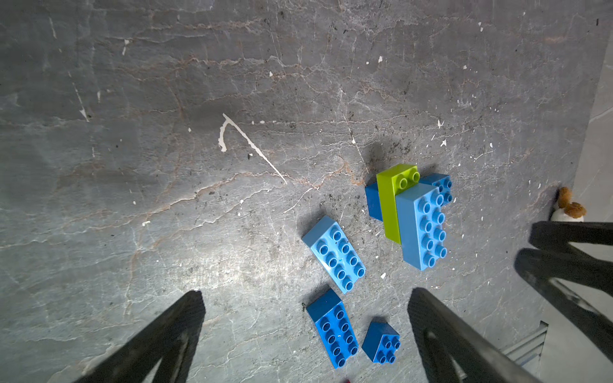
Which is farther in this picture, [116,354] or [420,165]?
[420,165]

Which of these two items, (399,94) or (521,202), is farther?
(521,202)

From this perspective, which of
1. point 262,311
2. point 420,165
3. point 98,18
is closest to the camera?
point 98,18

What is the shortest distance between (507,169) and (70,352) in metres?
0.532

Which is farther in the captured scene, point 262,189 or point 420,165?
point 420,165

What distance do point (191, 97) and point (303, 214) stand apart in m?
0.120

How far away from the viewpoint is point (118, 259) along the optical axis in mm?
139

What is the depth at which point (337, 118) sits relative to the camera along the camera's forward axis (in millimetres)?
194

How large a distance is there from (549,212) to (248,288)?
0.623 m

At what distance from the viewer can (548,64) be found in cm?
35.7

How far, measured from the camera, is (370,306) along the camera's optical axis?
0.819 feet

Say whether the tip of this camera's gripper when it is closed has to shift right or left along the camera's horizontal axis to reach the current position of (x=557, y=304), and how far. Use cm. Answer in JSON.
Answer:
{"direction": "right", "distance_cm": 12.3}

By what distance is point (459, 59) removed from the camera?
10.06 inches

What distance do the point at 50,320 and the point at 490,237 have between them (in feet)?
1.675

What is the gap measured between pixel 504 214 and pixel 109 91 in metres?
0.520

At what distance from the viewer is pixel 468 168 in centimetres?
29.5

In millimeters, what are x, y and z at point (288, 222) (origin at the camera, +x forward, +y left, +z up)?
(188, 15, -32)

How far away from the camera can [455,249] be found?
311 millimetres

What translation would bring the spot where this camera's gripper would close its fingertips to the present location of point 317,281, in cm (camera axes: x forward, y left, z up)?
(11.6, -1.2, -4.1)

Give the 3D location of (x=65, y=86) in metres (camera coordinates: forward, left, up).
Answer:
(0.117, 0.132, 0.050)

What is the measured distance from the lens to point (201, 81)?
0.145 metres

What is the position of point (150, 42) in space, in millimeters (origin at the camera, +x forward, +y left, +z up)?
(130, 94, 80)

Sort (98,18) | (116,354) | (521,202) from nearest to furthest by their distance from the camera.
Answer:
(116,354)
(98,18)
(521,202)

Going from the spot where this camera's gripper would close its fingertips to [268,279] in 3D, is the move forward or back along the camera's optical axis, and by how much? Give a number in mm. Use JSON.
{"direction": "forward", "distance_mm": 93}

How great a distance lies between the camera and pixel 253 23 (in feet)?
0.503

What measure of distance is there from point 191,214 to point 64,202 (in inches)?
2.58

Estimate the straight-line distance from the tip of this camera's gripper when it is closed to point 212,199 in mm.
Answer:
101
